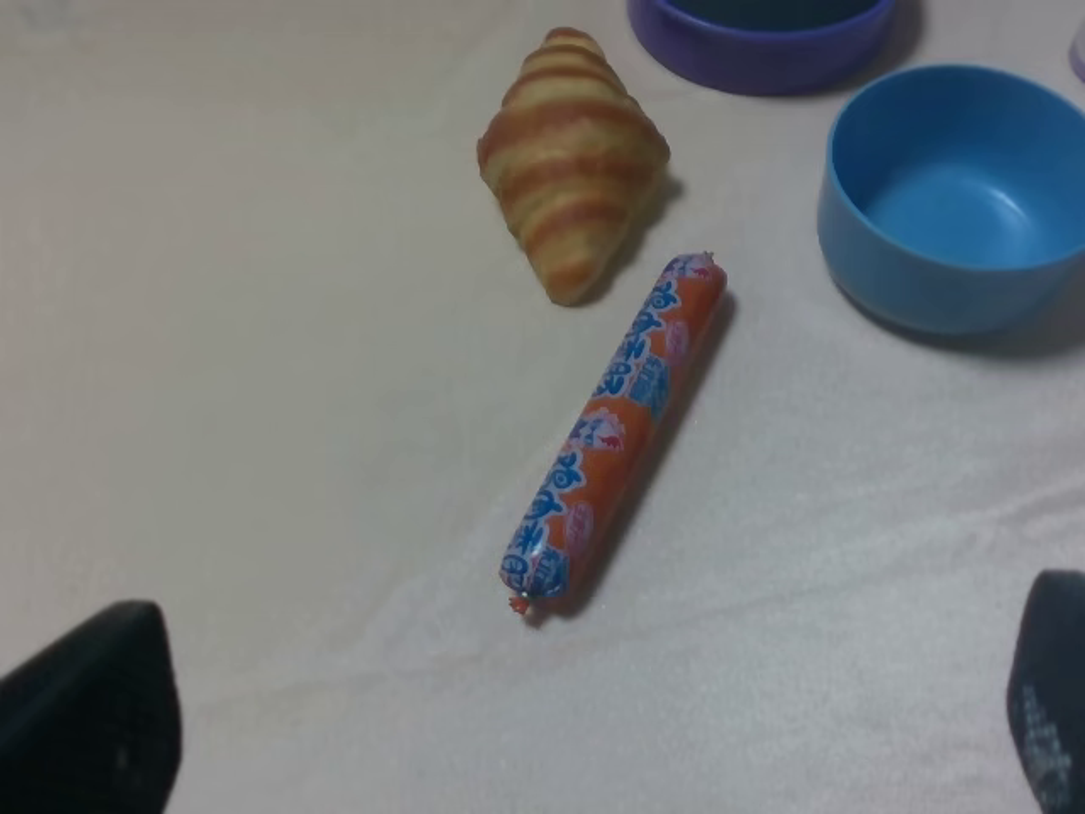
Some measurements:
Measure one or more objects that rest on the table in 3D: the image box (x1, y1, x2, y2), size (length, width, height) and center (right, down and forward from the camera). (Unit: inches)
- croissant: [478, 29, 670, 305], [5.1, 3.0, 1.9], [0.4, -4.5, 18.3] in

